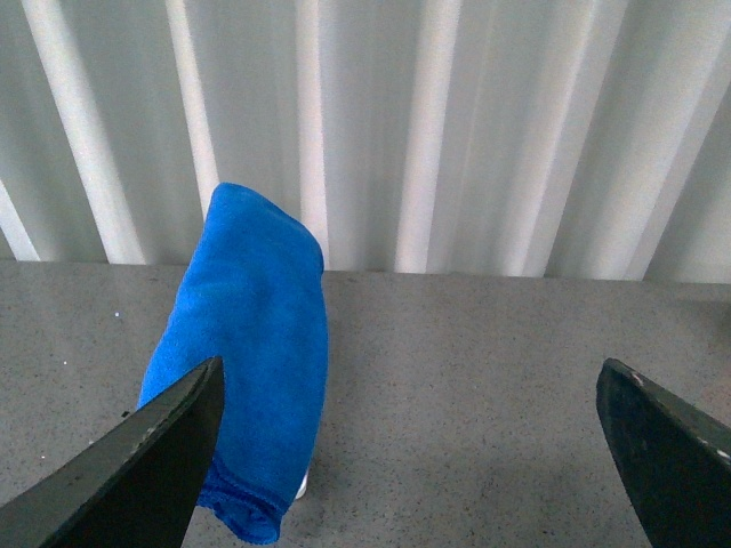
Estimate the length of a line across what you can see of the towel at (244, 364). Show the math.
Actual size ≈ 11.9 cm
Endpoints: (158, 344), (326, 383)
Size in the image = √((326 - 158)² + (383 - 344)²) = 172 px
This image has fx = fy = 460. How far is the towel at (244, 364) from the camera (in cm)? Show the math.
Depth = focal length · actual size / size in the image = 460 · 11.9 / 172 = 31.8 cm
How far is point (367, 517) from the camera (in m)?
0.363
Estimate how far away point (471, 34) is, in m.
0.518
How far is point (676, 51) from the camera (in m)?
0.526
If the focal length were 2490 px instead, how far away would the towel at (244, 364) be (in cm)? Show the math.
Depth = focal length · actual size / size in the image = 2490 · 11.9 / 172 = 172.3 cm
